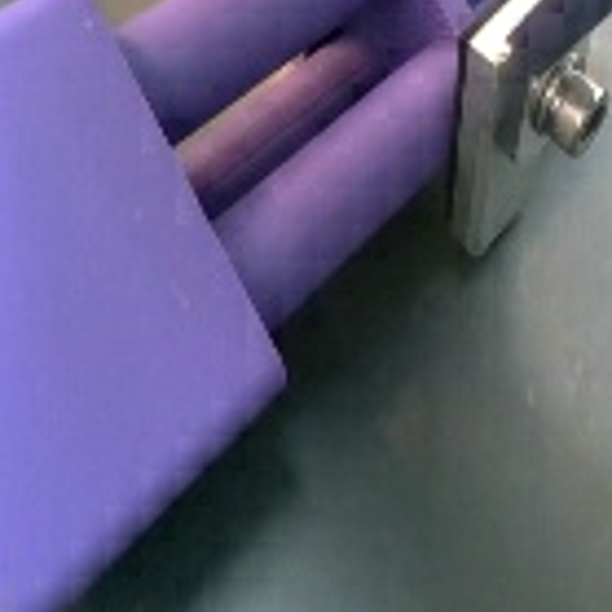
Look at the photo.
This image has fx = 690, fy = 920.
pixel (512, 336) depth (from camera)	13 centimeters.
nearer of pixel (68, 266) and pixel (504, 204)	Pixel (68, 266).
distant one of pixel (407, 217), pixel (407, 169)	Pixel (407, 217).
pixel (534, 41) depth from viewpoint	11 centimeters.
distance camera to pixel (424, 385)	13 centimeters.
